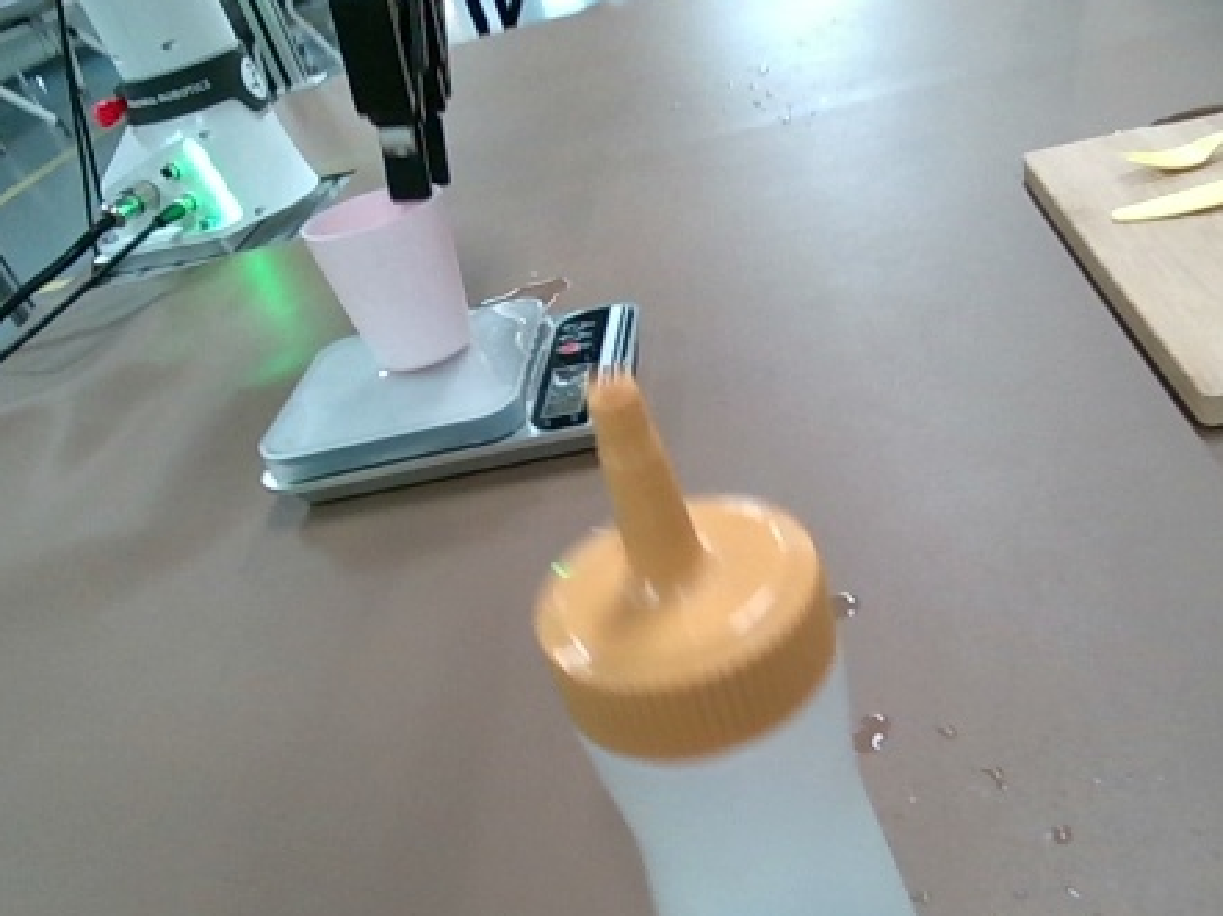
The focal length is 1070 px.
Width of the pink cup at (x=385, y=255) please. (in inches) 2.6 inches
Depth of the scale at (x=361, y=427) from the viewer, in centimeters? 56.3 centimeters
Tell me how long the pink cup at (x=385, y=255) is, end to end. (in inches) 3.9 inches
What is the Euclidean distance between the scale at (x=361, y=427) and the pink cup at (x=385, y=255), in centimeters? 8.9 centimeters
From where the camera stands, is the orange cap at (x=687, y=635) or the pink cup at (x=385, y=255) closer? the orange cap
